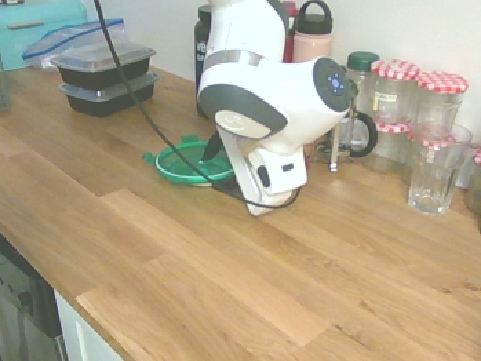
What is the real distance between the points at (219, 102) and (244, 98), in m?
0.030
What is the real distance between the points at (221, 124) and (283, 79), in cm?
9.4
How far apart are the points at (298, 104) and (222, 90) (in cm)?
8.9
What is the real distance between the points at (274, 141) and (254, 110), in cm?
9.1
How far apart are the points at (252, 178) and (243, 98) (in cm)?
20.1
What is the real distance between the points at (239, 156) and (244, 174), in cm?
2.8
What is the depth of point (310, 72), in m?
0.614
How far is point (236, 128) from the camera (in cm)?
65.4
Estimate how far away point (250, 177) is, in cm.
79.3
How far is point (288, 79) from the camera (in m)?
0.615
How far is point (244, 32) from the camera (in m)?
0.633
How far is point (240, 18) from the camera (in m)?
0.642
